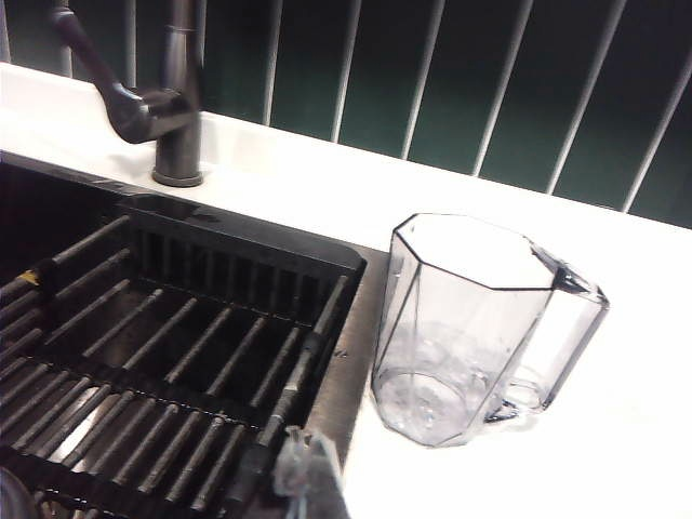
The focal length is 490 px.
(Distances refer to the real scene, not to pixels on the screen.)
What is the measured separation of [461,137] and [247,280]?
0.26 m

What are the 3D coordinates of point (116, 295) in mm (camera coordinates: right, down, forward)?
(-198, 32, 415)

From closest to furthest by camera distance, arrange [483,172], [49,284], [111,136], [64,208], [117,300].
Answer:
[49,284] < [117,300] < [64,208] < [483,172] < [111,136]

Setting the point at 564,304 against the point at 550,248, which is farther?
the point at 550,248

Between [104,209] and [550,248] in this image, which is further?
[550,248]

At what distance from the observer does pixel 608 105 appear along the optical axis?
45.9cm

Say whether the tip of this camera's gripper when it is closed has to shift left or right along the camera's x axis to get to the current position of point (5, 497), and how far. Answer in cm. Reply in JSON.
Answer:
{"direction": "left", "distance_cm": 15.9}

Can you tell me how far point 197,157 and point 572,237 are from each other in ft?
1.29

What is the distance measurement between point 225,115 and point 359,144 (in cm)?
15.2

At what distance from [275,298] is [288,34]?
0.881 feet

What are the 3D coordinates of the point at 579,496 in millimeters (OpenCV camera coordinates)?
(111, 117, 241)

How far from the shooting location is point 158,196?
1.451ft

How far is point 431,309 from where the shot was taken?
217 millimetres

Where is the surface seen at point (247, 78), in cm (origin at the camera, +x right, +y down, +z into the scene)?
(-11.1, -18.9, 52.0)

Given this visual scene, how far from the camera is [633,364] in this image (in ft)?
1.18

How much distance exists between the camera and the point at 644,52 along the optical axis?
1.430 feet

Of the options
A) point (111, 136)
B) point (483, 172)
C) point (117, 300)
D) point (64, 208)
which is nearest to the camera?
point (117, 300)

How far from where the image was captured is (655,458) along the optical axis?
27.4cm

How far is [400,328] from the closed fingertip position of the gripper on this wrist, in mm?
141

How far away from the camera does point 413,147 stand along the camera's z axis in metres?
0.51

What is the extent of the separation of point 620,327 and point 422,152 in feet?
0.81

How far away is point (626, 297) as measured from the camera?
1.511ft

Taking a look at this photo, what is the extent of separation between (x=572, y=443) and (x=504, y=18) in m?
0.36

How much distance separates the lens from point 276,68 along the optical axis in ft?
1.67

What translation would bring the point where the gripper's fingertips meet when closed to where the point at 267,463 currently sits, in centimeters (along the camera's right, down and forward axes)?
(-3.0, 5.6, 12.9)

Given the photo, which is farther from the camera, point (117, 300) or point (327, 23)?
point (327, 23)

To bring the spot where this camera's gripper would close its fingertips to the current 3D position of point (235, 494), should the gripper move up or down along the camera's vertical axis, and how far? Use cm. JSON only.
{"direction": "down", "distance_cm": 6.2}
